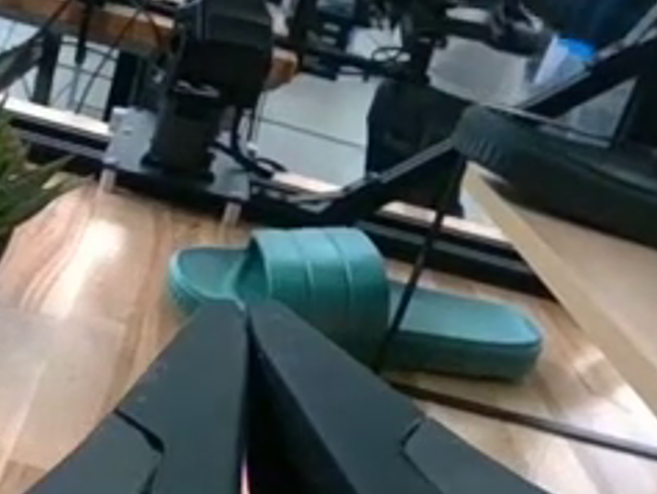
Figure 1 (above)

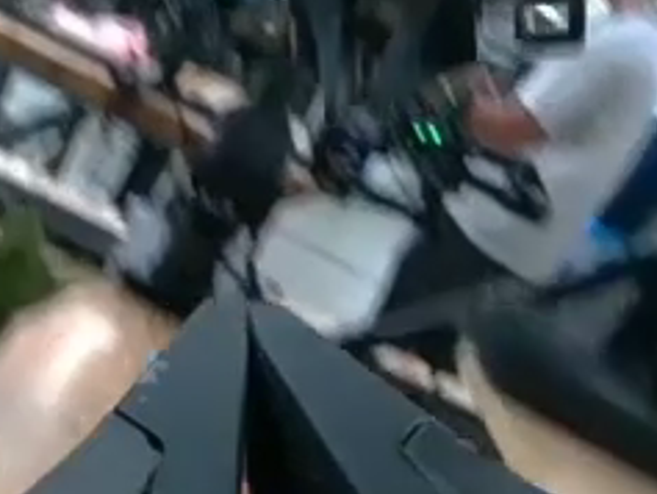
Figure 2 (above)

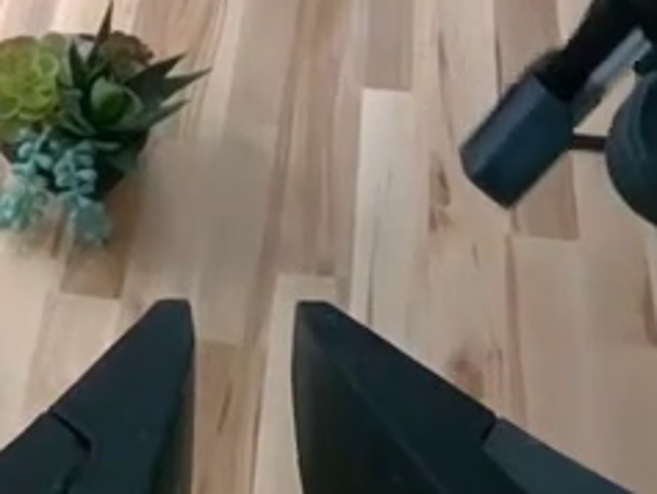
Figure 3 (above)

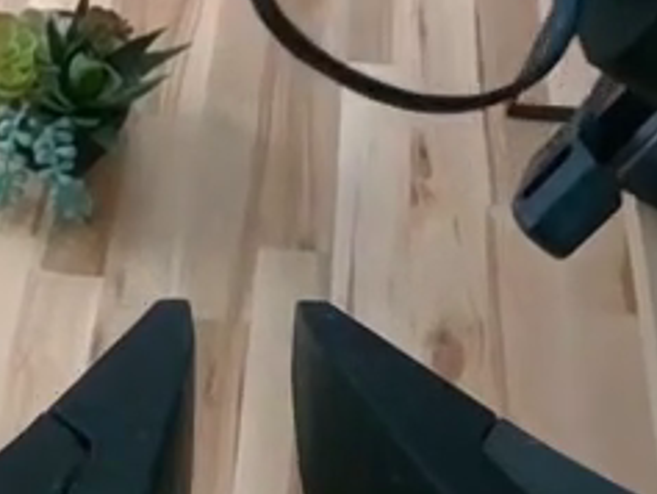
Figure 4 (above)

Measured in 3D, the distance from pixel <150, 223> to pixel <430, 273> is 169 millimeters.
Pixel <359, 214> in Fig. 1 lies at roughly 799 millimeters from the camera.
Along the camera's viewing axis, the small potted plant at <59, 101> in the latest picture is 483 millimeters out.
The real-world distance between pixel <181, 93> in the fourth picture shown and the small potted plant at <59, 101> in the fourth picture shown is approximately 121 millimeters.
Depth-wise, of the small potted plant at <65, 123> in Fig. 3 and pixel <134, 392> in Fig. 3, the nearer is pixel <134, 392> in Fig. 3.
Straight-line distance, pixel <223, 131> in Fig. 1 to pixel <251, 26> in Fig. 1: 96 millimeters.
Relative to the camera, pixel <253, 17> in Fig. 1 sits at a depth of 735 millimeters.
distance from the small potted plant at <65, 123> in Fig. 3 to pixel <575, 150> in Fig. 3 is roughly 327 millimeters
